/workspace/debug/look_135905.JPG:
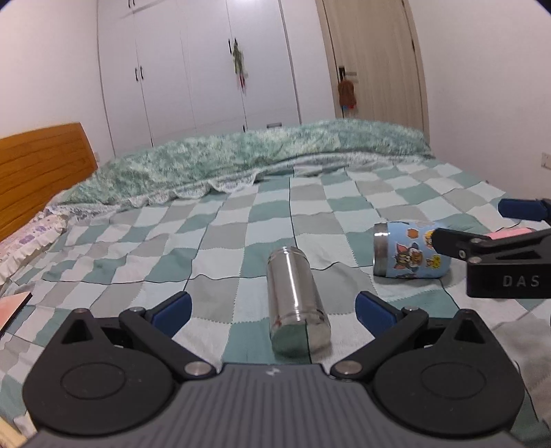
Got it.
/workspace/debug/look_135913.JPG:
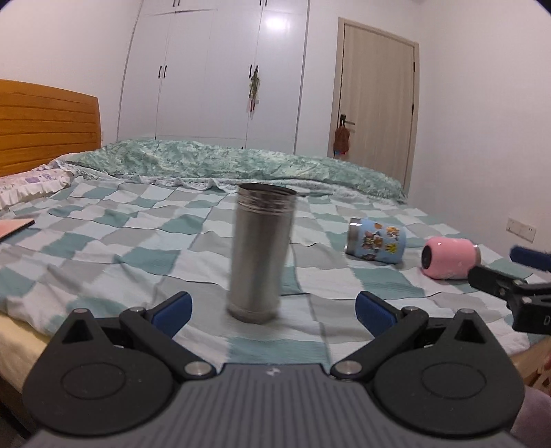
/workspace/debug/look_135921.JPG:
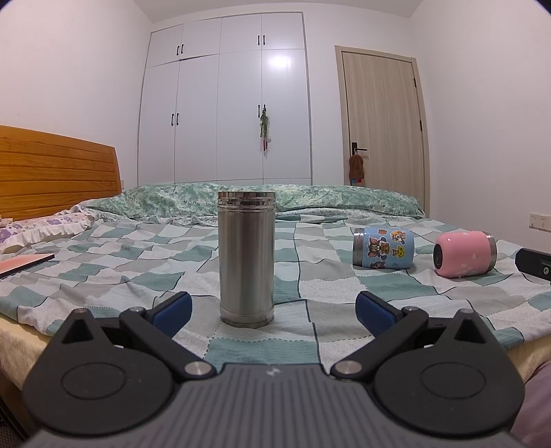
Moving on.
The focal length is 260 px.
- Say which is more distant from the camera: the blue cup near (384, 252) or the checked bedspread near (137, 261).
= checked bedspread
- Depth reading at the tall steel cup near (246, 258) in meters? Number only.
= 0.3
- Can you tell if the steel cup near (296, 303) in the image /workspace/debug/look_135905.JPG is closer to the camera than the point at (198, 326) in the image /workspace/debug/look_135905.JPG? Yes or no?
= Yes
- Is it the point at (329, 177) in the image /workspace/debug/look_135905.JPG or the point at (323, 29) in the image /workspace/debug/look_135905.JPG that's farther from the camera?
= point at (323, 29) in the image /workspace/debug/look_135905.JPG
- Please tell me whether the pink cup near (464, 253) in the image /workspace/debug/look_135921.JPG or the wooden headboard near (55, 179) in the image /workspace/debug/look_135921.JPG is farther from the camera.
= wooden headboard
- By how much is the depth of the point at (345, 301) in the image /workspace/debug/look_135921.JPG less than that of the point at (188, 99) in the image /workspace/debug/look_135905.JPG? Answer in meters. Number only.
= 1.5
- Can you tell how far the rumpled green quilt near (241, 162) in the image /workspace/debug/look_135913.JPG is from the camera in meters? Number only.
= 1.1
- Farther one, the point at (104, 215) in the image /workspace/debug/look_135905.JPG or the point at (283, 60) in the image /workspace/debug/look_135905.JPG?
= point at (283, 60) in the image /workspace/debug/look_135905.JPG
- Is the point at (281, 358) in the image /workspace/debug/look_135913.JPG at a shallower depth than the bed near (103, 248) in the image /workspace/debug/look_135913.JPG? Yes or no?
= Yes
